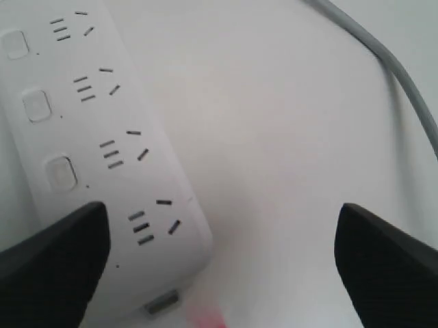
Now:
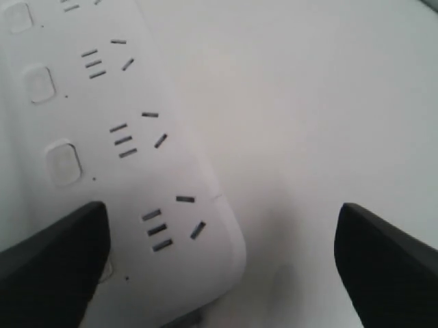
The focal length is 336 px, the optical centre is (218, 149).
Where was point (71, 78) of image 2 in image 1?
[65, 100]
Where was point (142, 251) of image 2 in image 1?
[129, 244]
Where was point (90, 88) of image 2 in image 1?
[82, 109]
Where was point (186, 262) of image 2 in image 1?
[165, 252]
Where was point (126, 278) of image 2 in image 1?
[117, 266]
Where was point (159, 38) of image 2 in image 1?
[139, 63]
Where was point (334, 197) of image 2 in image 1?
[284, 198]
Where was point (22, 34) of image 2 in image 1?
[20, 60]
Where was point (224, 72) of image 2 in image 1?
[195, 93]
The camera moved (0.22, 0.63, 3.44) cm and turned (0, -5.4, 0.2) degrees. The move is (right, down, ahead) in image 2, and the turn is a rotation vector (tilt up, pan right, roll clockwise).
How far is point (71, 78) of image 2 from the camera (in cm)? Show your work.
Match in image 1: (65, 100)
Lens distortion: small
Corrected for the turn = (65, 100) rotated by (0, 5.4, -0.2) degrees = (102, 102)
Parallax in x = 102 - 71 = 31 px
Pixels from centre = 102 - 218 = -116 px
Depth = (focal length × move right - pixels from centre × move ahead) / parallax = (336 × 0.22 - (-116) × 3.44) / 31 = (73.92 - (-399.04)) / 31 = 472.96 / 31 = 15.3 cm
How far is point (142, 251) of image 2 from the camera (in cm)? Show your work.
Match in image 1: (129, 244)
Lens distortion: small
Corrected for the turn = (129, 244) rotated by (0, 5.4, -0.2) degrees = (162, 242)
Parallax in x = 162 - 142 = 20 px
Pixels from centre = 162 - 218 = -56 px
Depth = (focal length × move right - pixels from centre × move ahead) / parallax = (336 × 0.22 - (-56) × 3.44) / 20 = (73.92 - (-192.64)) / 20 = 266.56 / 20 = 13.3 cm
